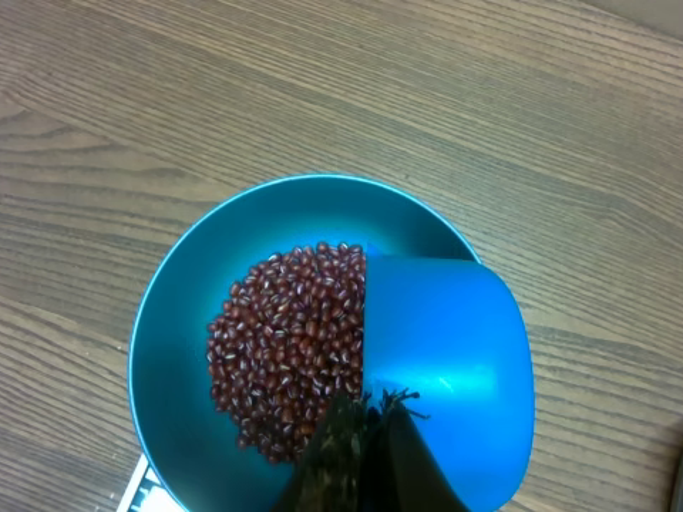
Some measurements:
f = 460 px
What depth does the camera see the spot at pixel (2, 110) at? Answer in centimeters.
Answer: 33.5cm
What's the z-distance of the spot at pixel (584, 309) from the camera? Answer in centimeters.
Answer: 30.9cm
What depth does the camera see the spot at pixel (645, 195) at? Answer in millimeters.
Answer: 326mm
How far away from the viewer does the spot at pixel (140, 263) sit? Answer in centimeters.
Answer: 31.5cm
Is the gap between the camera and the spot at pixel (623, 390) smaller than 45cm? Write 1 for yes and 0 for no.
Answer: 1
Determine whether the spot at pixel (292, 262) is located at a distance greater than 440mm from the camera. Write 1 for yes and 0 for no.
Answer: 0
